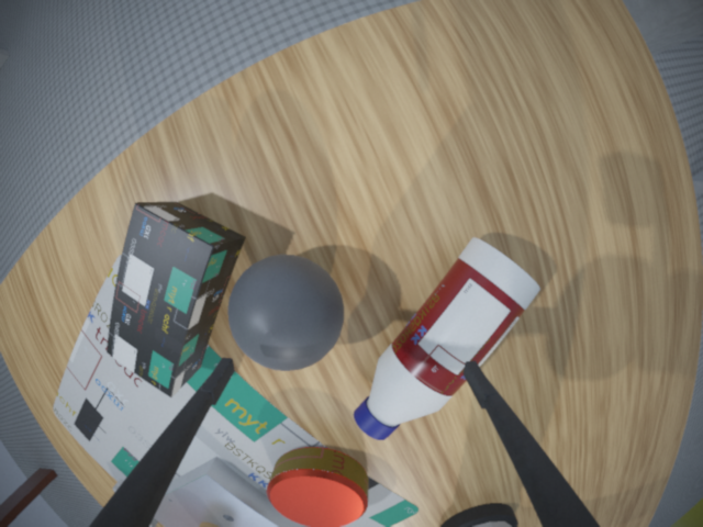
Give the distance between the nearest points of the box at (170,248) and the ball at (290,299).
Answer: 0.015 m
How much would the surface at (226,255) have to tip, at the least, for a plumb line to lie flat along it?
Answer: 0°
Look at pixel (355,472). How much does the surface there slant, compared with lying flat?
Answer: 90°
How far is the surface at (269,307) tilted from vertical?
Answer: 67°
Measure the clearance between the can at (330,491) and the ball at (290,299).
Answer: 0.096 m
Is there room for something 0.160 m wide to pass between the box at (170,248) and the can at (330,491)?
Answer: no
